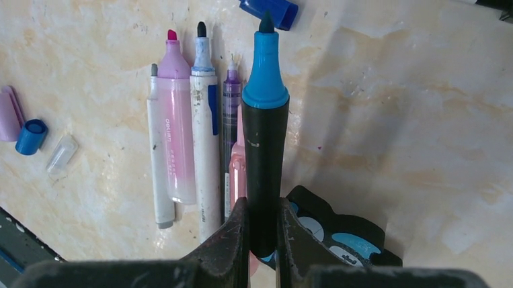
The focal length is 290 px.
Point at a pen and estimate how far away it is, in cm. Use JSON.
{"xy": [204, 77], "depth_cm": 15.3}
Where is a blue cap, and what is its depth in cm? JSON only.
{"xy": [33, 131], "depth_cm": 23.2}
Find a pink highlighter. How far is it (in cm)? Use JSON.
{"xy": [174, 70], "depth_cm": 15.9}
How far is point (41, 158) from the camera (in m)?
0.26
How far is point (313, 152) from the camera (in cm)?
15.5
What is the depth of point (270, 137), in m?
0.10
